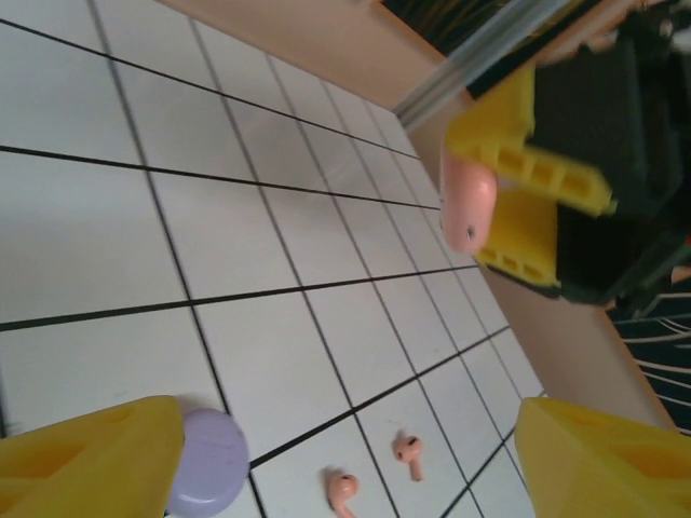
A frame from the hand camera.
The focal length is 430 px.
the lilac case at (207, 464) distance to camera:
199 mm
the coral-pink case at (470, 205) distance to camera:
176 mm
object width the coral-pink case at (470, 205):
22 mm
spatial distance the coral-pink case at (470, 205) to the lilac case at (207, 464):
167 mm
